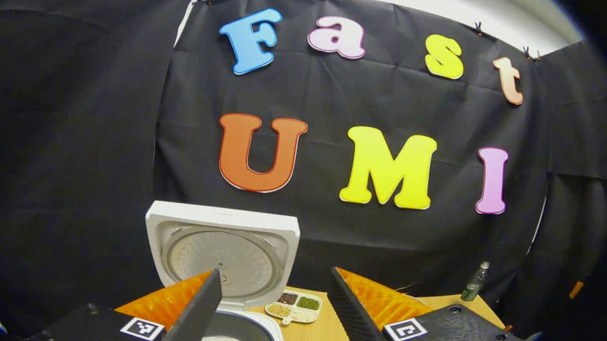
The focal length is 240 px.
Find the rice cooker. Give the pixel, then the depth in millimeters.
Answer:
(226, 315), 351 millimeters

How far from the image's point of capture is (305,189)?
801 millimetres

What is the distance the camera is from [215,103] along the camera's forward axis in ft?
2.647

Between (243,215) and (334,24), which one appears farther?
(334,24)

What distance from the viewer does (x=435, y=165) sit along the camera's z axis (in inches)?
30.05

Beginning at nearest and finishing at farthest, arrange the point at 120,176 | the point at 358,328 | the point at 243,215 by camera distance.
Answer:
1. the point at 358,328
2. the point at 243,215
3. the point at 120,176

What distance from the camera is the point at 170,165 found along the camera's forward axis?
0.787 m

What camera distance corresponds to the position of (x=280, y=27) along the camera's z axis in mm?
775

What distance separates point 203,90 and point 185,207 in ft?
2.214

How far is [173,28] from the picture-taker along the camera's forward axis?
0.688 meters

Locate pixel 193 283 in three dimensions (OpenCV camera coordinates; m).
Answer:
(-0.065, 0.079, 0.115)

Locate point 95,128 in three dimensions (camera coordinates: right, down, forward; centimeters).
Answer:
(-66.1, -15.6, 51.5)

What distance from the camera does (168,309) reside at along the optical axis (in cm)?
8.0

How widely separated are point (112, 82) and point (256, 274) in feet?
2.616

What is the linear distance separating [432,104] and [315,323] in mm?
905

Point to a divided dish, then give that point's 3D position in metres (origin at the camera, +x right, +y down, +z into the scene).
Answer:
[294, 306], at (-0.016, 0.457, 0.585)

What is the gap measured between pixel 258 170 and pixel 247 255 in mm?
493

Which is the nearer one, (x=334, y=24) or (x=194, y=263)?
(x=194, y=263)

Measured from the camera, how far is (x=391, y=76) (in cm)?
76.1
